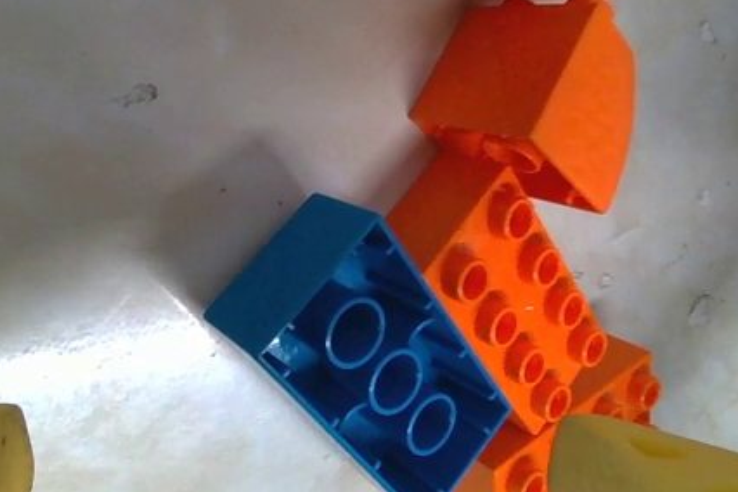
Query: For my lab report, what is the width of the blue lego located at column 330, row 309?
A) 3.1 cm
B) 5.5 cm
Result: A) 3.1 cm
